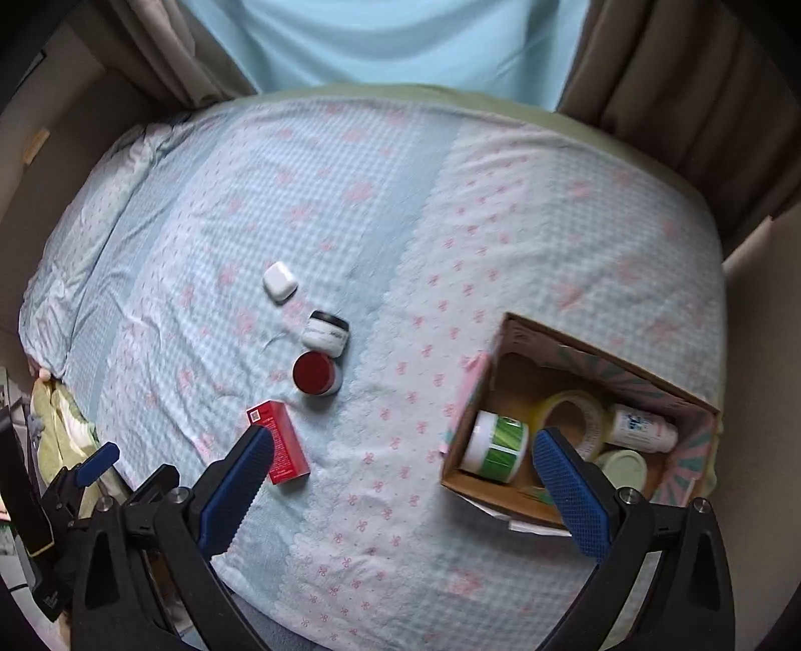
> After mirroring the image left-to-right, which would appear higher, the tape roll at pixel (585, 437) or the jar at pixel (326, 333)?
The jar.
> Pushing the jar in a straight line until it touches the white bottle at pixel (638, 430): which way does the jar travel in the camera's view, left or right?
Right.
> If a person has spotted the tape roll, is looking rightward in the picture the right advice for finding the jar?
No.
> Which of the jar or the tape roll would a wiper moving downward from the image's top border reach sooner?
The jar.
